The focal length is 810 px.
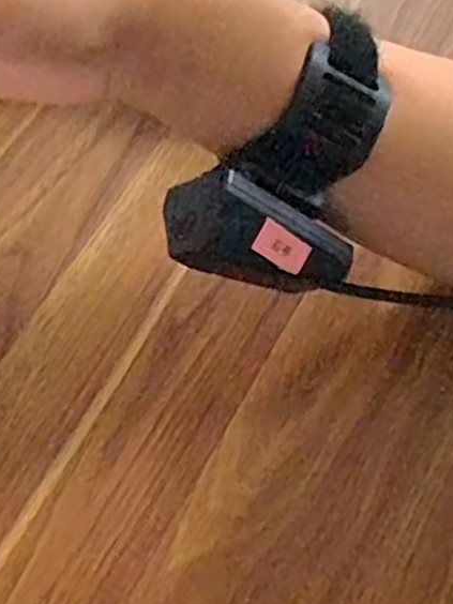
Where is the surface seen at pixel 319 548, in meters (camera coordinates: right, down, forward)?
(0.039, 0.104, 0.341)

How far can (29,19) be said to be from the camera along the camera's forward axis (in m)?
0.212

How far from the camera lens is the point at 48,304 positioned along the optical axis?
14.72 inches

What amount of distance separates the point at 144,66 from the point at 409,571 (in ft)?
0.746

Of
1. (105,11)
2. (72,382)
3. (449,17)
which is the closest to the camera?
(105,11)

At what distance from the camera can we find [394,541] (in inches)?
13.53

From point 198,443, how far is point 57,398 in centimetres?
6.5

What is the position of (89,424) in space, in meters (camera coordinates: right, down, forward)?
(-0.060, 0.054, 0.354)

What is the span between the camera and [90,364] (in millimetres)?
365

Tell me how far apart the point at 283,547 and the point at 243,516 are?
2.1 cm

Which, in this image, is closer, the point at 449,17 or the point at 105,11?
the point at 105,11

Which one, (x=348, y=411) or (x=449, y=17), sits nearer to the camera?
(x=348, y=411)

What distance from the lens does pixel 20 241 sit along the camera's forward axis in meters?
0.384

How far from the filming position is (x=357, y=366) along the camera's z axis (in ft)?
1.214

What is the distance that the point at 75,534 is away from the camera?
1.095 feet

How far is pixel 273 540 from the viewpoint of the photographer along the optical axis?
0.340m

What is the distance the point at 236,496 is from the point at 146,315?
9.2 cm

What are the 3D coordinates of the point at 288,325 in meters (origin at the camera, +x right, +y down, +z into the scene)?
(0.029, 0.011, 0.376)

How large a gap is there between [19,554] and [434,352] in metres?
0.200

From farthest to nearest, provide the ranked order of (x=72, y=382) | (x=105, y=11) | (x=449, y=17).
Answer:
(x=449, y=17)
(x=72, y=382)
(x=105, y=11)

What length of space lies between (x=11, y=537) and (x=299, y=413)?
13.3 centimetres

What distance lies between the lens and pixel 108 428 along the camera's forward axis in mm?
354
